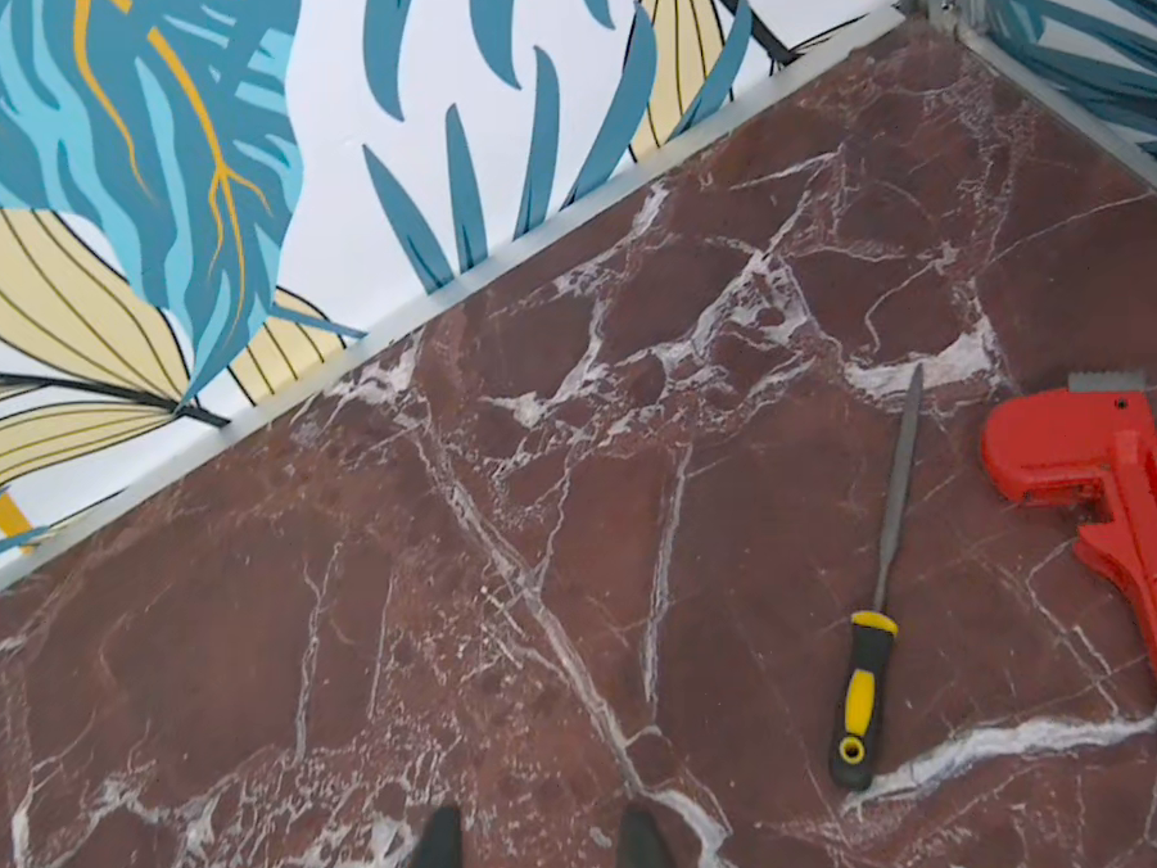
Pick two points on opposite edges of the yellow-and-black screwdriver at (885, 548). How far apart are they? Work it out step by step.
True size ≈ 16.9 cm
Endpoints: (848, 788), (913, 373)
Size in the image = √((913 − 848)² + (788 − 373)²) = 420 px
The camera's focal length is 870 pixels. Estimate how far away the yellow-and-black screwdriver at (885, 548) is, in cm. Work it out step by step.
Distance = focal length × true size / size in the image = 870 × 16.9 / 420 = 35.0 cm
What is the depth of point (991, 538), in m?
0.348
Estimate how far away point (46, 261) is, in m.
0.482
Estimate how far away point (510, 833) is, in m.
0.364
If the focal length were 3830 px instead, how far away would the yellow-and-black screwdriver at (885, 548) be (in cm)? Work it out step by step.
Distance = focal length × true size / size in the image = 3830 × 16.9 / 420 = 154.1 cm
